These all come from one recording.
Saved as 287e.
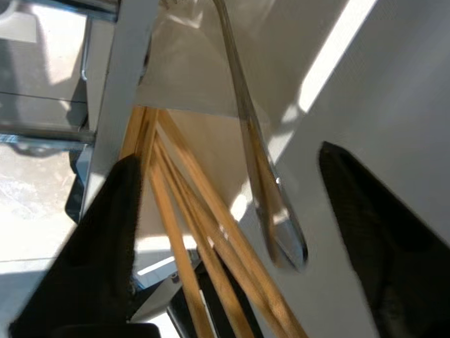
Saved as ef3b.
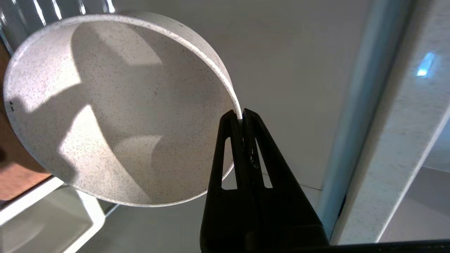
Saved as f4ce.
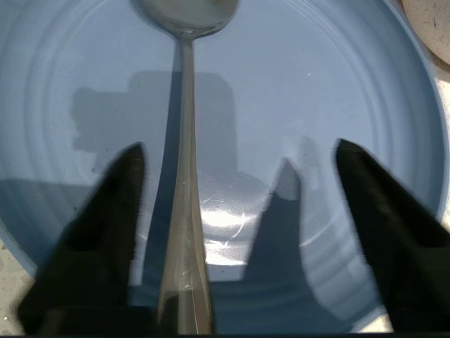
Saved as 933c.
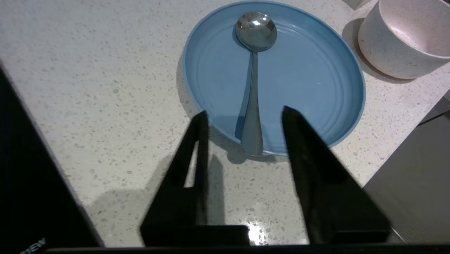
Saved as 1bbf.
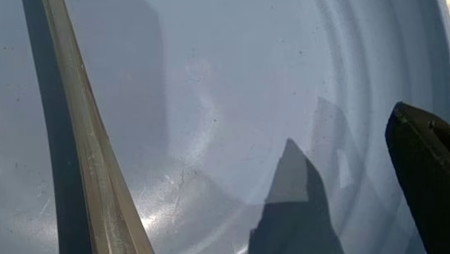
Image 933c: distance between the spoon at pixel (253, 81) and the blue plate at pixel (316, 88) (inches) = 3
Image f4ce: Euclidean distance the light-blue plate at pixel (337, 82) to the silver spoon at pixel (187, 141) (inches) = 3
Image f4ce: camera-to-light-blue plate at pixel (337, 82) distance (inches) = 7
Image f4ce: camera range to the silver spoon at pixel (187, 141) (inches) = 5
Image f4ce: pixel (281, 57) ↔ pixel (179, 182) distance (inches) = 3
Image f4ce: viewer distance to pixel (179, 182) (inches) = 5
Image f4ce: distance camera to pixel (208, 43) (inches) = 6
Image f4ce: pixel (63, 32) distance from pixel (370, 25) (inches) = 6
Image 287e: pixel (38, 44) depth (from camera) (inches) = 23
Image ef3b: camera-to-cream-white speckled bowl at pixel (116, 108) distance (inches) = 7
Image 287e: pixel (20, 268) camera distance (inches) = 37
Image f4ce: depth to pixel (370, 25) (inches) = 7
